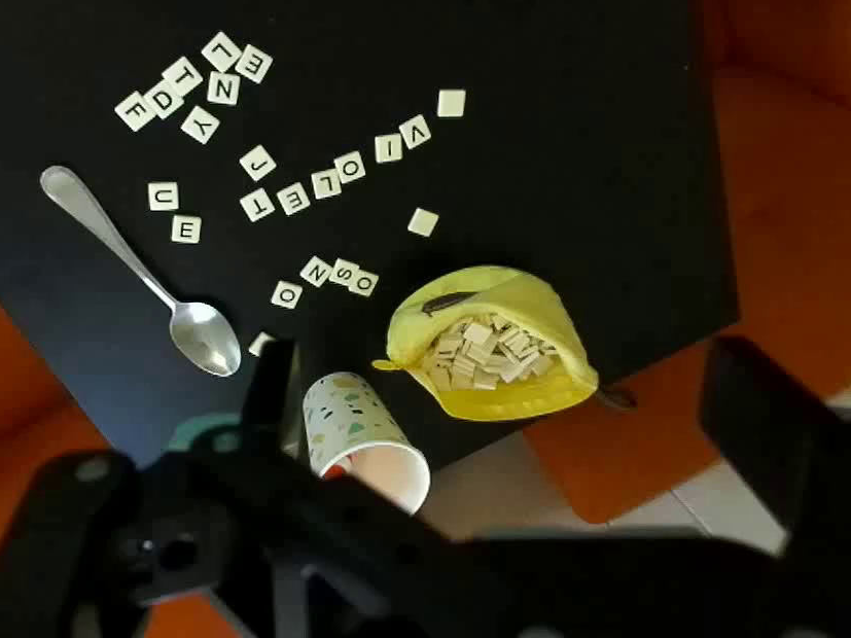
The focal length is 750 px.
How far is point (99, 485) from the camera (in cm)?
10.4
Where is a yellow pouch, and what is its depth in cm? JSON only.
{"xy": [523, 402], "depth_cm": 63.0}
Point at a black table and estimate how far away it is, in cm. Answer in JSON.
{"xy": [584, 184], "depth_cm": 60.3}
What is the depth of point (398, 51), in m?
0.518
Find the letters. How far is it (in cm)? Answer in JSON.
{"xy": [293, 199], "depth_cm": 54.5}
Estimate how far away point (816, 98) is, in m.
1.006
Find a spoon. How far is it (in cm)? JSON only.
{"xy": [138, 262], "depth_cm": 53.5}
